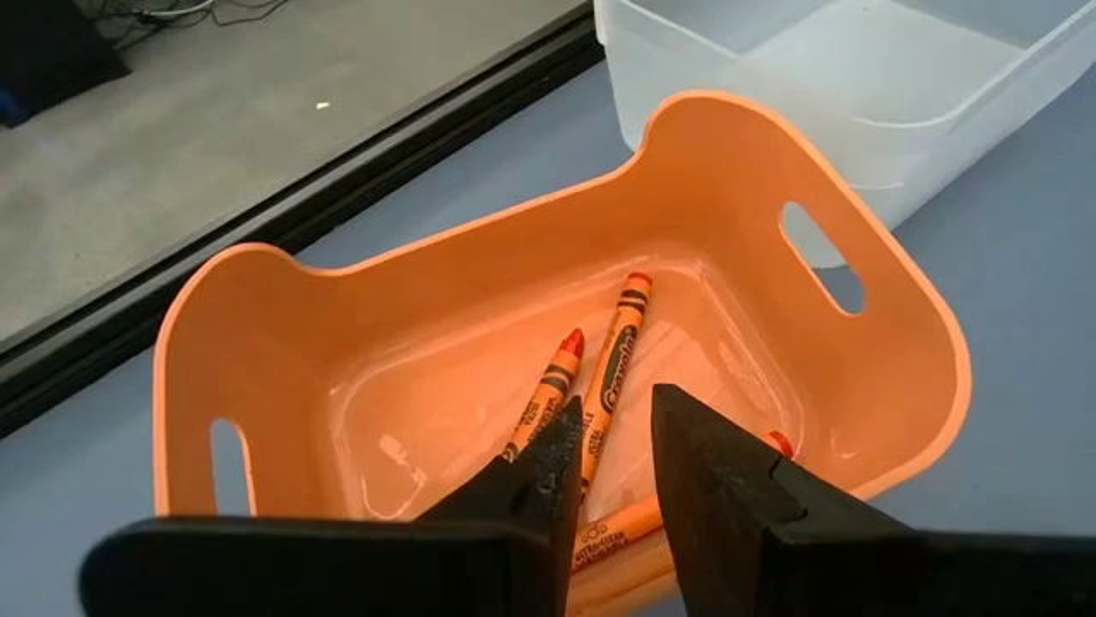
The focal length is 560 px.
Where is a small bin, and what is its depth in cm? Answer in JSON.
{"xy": [367, 362], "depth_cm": 17.7}
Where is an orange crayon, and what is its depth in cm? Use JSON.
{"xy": [553, 386], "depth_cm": 16.6}
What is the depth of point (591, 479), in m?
0.154
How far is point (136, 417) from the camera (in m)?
0.188
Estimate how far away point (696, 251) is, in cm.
18.2
